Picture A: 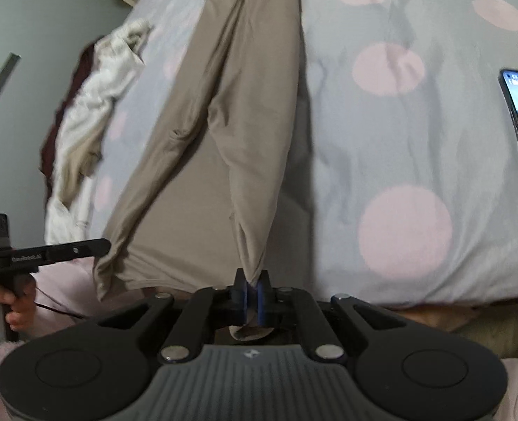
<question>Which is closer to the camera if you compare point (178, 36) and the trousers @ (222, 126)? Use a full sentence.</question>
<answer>In the depth comparison of point (178, 36) and the trousers @ (222, 126), the closer one is the trousers @ (222, 126).</answer>
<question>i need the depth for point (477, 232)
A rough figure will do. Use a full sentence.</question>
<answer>The camera sees point (477, 232) at a depth of 5 inches.</answer>
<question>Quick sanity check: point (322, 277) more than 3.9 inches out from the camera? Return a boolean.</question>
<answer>true</answer>
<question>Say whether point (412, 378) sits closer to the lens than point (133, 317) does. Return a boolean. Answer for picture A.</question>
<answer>true</answer>
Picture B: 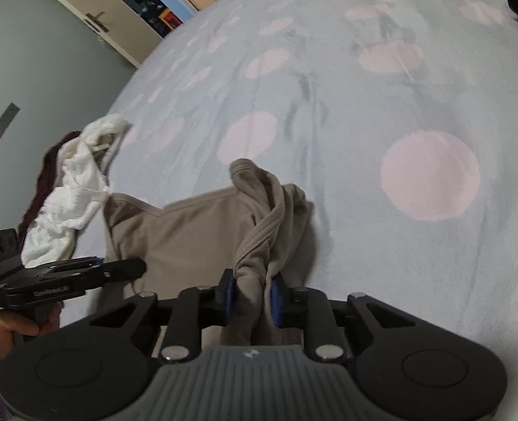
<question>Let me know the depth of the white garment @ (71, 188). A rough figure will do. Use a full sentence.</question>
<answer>The white garment @ (71, 188) sits 16 inches from the camera.</answer>
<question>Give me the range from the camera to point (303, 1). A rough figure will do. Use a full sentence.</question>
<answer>The image puts point (303, 1) at a depth of 16 inches.</answer>
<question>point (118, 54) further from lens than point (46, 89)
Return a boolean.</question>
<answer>true</answer>
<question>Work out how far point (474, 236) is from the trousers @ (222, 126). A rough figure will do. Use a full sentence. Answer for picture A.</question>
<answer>Point (474, 236) and the trousers @ (222, 126) are 9 inches apart.</answer>
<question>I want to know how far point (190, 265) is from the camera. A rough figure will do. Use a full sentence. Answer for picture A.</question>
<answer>By my estimate, point (190, 265) is 9 inches from the camera.</answer>
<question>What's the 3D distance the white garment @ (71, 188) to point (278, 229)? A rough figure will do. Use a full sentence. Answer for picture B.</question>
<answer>Measured in 3D, the distance from the white garment @ (71, 188) to point (278, 229) is 18 inches.</answer>
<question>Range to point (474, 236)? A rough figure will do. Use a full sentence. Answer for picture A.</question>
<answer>In camera coordinates, point (474, 236) has a depth of 5 inches.</answer>
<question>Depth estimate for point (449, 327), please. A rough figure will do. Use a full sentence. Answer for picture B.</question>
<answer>Point (449, 327) lies at roughly 4 inches from the camera.</answer>
